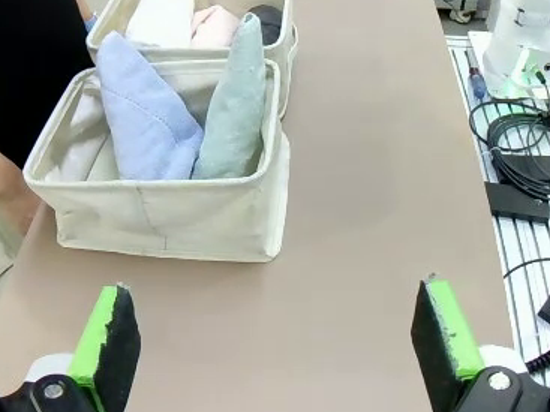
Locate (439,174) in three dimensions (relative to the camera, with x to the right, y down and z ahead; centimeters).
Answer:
(22.3, -4.0, 71.1)

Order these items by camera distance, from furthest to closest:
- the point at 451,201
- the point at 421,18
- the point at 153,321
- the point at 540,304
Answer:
1. the point at 421,18
2. the point at 540,304
3. the point at 451,201
4. the point at 153,321

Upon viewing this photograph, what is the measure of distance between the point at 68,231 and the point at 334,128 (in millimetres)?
394

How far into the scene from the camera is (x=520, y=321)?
2.384 ft

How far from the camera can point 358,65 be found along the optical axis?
867 millimetres

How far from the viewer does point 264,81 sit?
24.94 inches

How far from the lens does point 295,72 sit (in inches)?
33.70

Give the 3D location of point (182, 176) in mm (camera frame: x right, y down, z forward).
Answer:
(-107, -34, 617)

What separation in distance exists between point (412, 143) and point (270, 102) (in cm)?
23.5

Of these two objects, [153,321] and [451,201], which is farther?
[451,201]

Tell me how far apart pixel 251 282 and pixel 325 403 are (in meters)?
0.165

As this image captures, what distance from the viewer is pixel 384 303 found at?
23.27 inches

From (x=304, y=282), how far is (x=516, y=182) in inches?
18.56

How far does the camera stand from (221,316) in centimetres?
58.7

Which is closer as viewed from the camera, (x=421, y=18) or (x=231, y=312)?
(x=231, y=312)

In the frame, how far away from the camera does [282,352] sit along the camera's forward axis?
22.01 inches

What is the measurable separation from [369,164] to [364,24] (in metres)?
0.356

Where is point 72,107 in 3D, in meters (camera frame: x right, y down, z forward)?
(-0.270, -0.128, 0.680)

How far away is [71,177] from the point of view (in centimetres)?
68.6

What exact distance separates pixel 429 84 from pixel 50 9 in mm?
599

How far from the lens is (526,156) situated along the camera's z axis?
905mm

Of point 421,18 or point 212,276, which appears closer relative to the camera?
point 212,276

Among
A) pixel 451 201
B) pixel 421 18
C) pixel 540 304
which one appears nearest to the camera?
pixel 451 201
